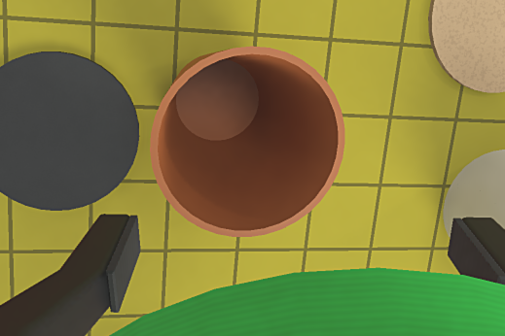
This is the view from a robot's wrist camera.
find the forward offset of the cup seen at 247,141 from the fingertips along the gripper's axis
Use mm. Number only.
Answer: 168
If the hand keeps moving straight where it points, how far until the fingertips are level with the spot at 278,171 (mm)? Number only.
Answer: 123
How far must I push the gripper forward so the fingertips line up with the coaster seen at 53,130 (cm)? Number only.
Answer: 16
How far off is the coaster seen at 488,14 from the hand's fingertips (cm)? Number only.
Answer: 26
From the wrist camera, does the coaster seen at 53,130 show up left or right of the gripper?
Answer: left
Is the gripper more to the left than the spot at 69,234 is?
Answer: no
